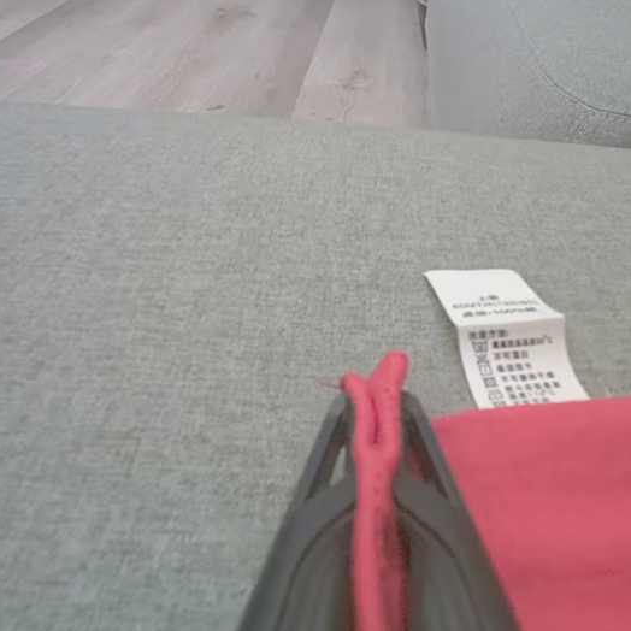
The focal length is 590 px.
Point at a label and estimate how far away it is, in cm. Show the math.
Pixel: (514, 358)
Opposite edges: (460, 353), (560, 314)
Apparent span = sqrt((560 - 460)^2 + (353 - 314)^2) = 107 px
Real span ≈ 2.6 cm
Distance = focal length * real span / apparent span = 590 * 2.6 / 107 = 14.3 cm
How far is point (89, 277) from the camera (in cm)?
15.1
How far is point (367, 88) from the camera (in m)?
1.269
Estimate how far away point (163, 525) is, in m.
0.102
